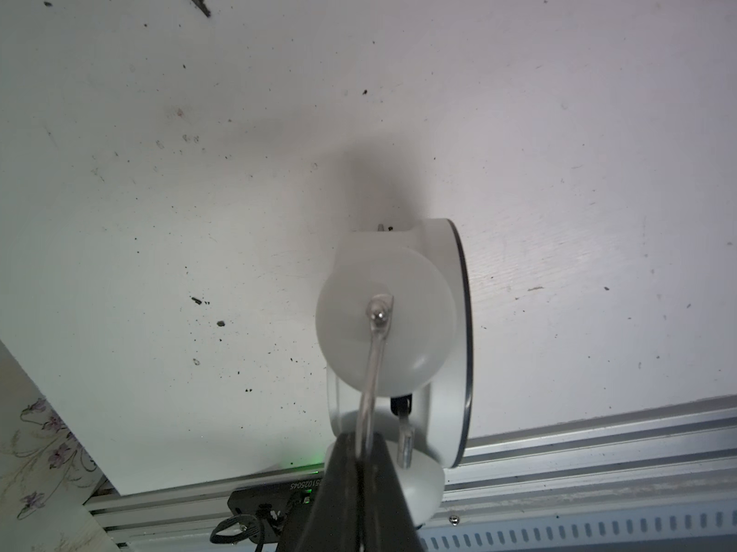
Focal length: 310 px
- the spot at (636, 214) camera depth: 0.193 m
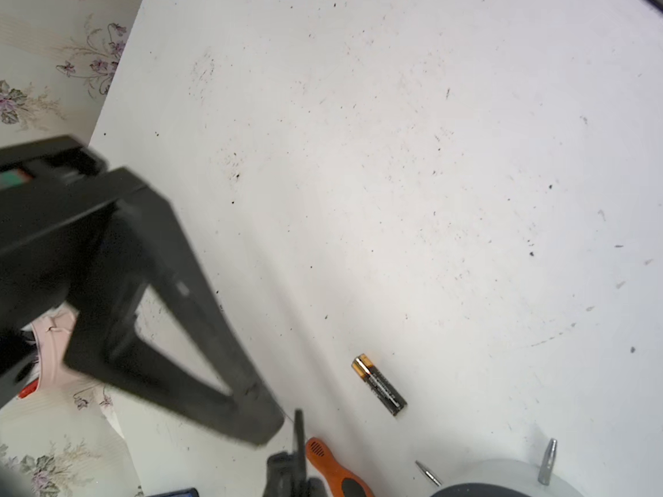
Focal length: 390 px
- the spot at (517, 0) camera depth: 0.255 m
